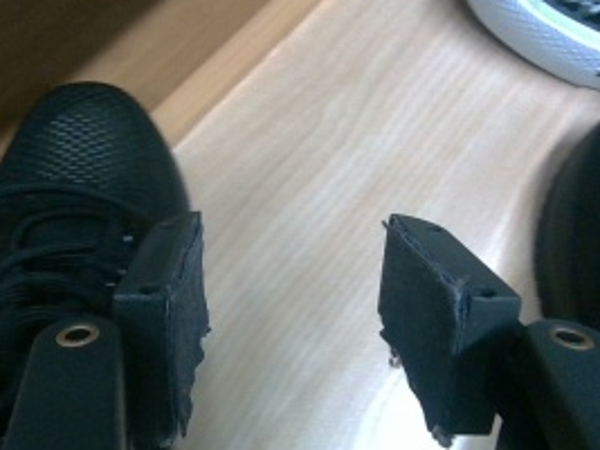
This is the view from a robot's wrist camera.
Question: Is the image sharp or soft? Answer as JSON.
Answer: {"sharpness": "soft"}

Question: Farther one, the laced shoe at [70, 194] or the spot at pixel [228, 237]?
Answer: the spot at pixel [228, 237]

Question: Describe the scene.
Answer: A gripper with two dark, worn-edged fingers is held over a pale wood-grain surface. A black lace-up shoe sits on the left, with another dark item partly in view at the right edge. Part of a white shoe-like object shows in the top right corner.

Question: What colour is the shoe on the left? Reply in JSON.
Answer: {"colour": "black"}

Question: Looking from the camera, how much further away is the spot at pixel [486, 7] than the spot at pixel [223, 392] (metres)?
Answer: 0.080 metres

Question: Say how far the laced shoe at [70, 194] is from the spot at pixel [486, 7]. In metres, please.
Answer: 0.259 metres

